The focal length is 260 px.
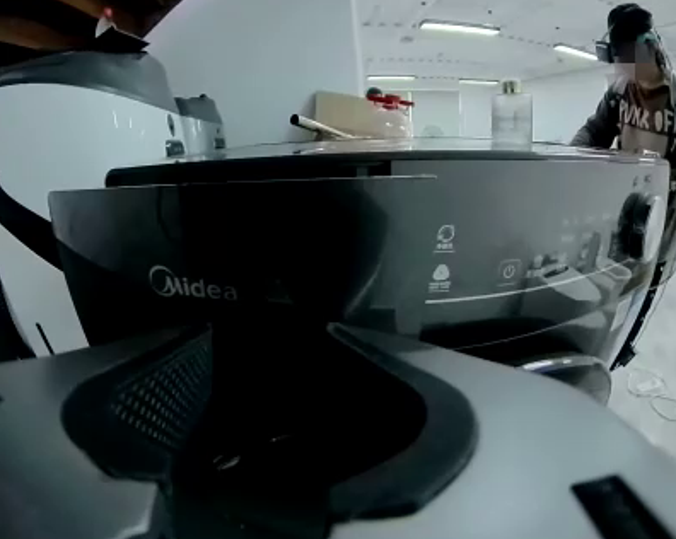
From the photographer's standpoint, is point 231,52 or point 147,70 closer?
point 147,70

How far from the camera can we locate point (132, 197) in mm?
75

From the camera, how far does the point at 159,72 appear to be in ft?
1.166

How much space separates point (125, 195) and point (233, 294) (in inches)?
2.33

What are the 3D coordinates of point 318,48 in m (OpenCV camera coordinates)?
(-0.043, -1.258, 1.147)

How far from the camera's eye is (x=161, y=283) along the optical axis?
0.297 ft

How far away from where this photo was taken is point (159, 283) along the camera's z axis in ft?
0.297

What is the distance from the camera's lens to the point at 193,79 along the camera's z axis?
1.061 metres

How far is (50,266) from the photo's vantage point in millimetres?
247

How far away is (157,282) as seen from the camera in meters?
0.090

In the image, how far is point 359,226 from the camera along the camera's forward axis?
94mm

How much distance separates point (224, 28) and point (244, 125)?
617 millimetres

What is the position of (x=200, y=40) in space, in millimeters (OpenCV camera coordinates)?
(-732, -1304, 943)

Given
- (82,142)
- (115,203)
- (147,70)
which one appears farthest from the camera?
(147,70)

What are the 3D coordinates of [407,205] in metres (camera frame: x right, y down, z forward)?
(0.026, -0.022, 0.093)

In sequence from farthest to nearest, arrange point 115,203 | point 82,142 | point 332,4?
point 332,4 → point 82,142 → point 115,203

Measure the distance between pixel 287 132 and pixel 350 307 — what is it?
5.011ft

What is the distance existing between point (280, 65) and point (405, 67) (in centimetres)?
490.9

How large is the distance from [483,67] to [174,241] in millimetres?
6523

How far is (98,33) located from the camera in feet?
0.927

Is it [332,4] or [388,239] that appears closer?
[388,239]

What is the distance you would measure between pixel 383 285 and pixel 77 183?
427 mm

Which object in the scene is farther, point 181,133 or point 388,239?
point 181,133
